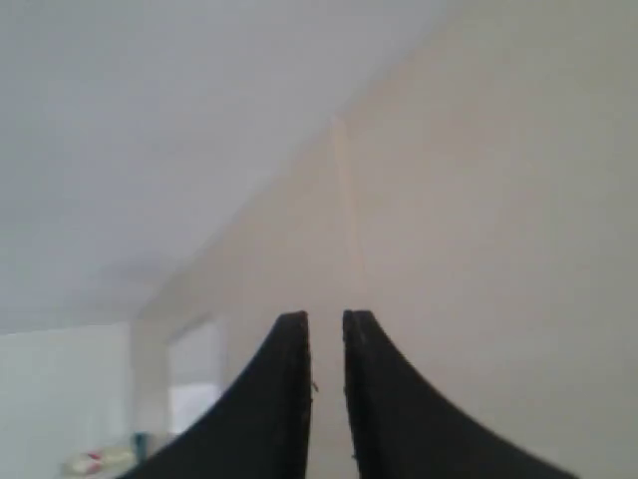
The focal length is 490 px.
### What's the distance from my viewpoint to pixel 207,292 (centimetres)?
Approximately 105.8 centimetres.

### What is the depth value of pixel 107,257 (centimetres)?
90.1 centimetres or so.

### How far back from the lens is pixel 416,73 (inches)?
Around 20.0 inches.

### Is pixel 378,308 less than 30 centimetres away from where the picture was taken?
No

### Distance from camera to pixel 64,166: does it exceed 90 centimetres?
No

